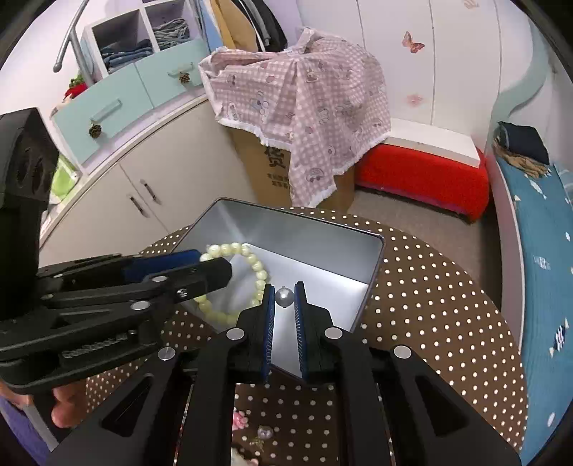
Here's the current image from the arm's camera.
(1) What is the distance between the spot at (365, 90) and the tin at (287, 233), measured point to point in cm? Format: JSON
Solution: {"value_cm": 98.5}
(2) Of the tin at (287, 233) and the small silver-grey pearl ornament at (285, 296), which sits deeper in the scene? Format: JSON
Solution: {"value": "tin"}
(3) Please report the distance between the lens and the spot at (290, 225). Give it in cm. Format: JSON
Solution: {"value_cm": 16.5}
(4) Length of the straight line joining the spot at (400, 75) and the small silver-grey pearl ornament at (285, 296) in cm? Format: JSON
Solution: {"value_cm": 137.1}
